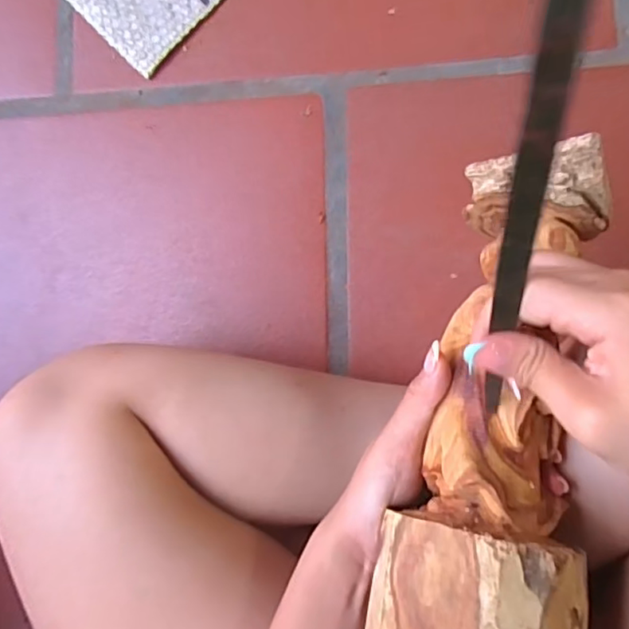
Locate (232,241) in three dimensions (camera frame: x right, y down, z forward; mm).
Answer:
(-73, -66, 507)

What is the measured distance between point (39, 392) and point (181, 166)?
236 millimetres

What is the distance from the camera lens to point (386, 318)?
467mm

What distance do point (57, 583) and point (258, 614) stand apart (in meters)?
0.119

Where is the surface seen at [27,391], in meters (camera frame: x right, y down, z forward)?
(-0.189, 0.050, 0.389)

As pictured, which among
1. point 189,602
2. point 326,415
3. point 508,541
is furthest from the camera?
point 326,415

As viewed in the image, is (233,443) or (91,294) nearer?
(233,443)

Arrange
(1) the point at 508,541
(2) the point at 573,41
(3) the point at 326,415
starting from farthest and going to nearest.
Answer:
1. (3) the point at 326,415
2. (1) the point at 508,541
3. (2) the point at 573,41

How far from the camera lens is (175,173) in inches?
20.45

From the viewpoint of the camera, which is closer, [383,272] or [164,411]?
[164,411]

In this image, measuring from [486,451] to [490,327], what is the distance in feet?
0.218

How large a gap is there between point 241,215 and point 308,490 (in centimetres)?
24.7

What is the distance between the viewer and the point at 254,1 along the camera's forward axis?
515 mm

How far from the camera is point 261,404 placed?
1.260 ft

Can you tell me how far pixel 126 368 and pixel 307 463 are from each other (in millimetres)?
137

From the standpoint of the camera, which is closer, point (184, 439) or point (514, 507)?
point (514, 507)

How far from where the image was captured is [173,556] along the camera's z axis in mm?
347

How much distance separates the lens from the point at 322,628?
0.304m

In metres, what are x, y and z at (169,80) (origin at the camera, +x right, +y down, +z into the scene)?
(-0.138, -0.225, 0.533)

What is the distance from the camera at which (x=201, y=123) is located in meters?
0.521

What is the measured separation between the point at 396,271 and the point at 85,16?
401mm

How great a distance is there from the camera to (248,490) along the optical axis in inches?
14.84

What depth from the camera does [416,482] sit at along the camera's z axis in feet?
0.970
